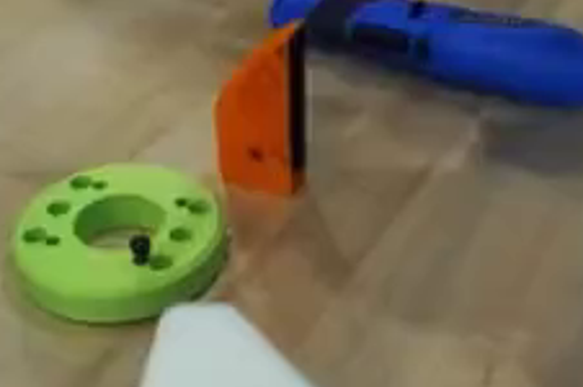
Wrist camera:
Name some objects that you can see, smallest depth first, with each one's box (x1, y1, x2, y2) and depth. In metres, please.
- green plastic ring: [13, 163, 227, 322]; 0.422 m
- orange tool: [214, 23, 307, 196]; 0.438 m

